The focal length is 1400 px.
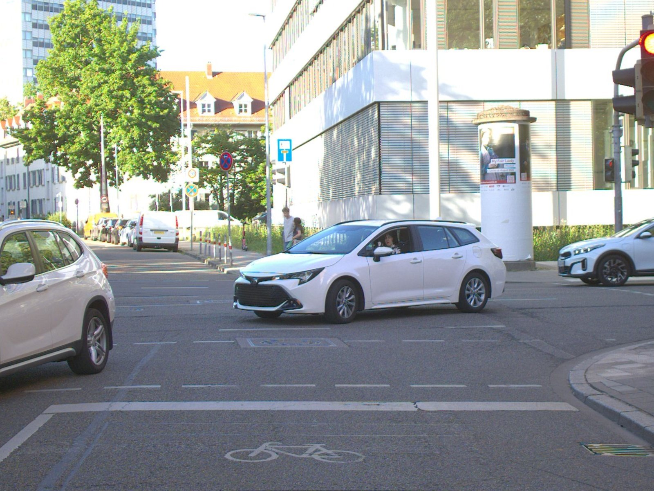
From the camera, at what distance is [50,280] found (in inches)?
493

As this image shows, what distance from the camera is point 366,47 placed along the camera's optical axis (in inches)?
2092

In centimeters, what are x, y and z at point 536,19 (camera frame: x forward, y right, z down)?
(5295, 791, -848)

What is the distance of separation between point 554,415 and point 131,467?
3921 millimetres

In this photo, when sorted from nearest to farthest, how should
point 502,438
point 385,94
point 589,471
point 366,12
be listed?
1. point 589,471
2. point 502,438
3. point 385,94
4. point 366,12

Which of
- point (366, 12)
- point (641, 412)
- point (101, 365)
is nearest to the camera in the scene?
point (641, 412)

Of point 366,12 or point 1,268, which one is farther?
point 366,12

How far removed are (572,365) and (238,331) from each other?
5.44 metres

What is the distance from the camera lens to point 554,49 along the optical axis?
47.4 m

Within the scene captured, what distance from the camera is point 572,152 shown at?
156 feet

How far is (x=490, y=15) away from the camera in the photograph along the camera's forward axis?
5222 centimetres

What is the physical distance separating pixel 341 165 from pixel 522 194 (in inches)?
1027

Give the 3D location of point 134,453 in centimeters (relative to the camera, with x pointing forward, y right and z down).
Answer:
(923, -127, 136)

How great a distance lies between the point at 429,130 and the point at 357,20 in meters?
8.90

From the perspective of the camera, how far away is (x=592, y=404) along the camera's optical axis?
12.0 m

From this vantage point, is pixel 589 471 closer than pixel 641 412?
Yes

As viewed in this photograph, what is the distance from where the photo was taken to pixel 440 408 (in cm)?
1143

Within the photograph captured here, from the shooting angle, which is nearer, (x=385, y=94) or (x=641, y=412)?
(x=641, y=412)

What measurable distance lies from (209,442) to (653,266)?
2070 centimetres

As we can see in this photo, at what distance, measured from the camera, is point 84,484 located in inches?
321

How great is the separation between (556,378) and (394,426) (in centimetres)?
347

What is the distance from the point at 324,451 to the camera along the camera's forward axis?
9.36 metres

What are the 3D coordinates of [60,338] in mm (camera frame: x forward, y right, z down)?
(12717, -2421, 835)
